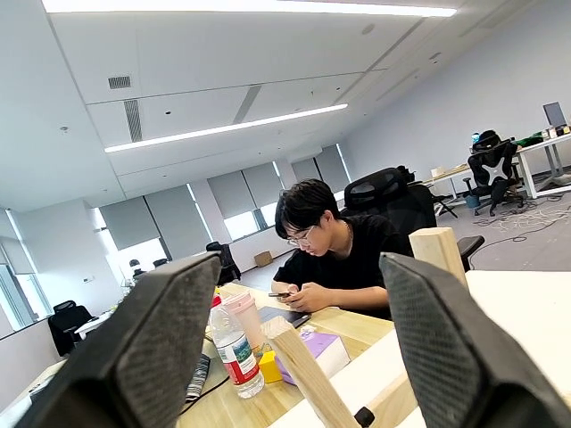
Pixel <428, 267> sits 8 centimetres from the camera.
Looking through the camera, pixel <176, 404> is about 7 centimetres away.
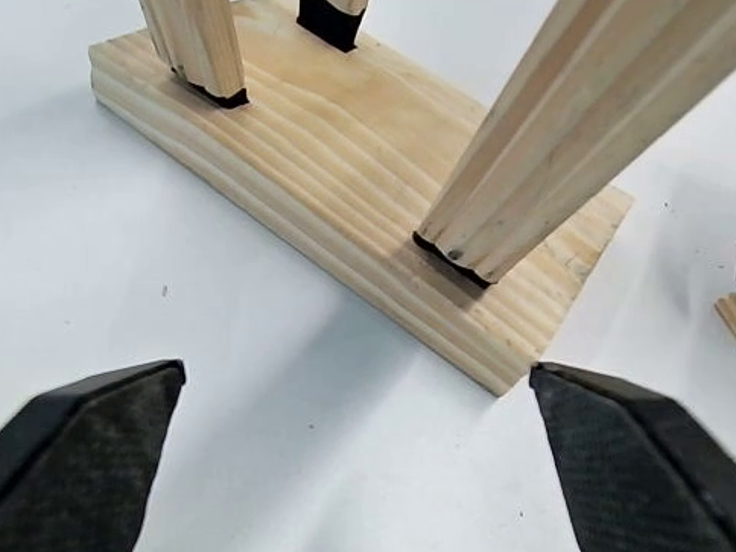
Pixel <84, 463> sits 6 centimetres from the camera.
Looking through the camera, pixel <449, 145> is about 24 centimetres away.
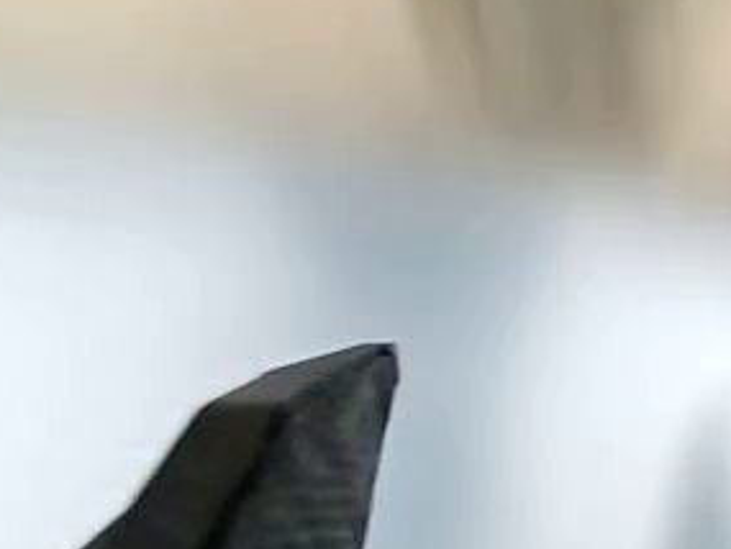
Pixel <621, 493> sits 12 centimetres from the camera.
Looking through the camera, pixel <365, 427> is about 9 centimetres away.
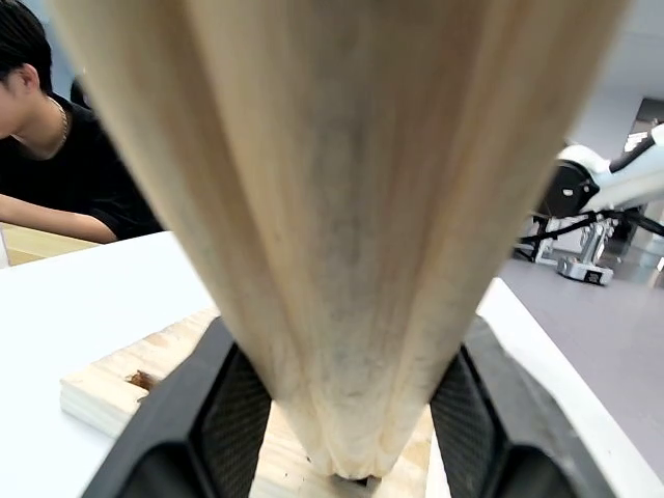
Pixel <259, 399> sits 7 centimetres from the camera.
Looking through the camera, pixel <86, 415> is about 20 centimetres away.
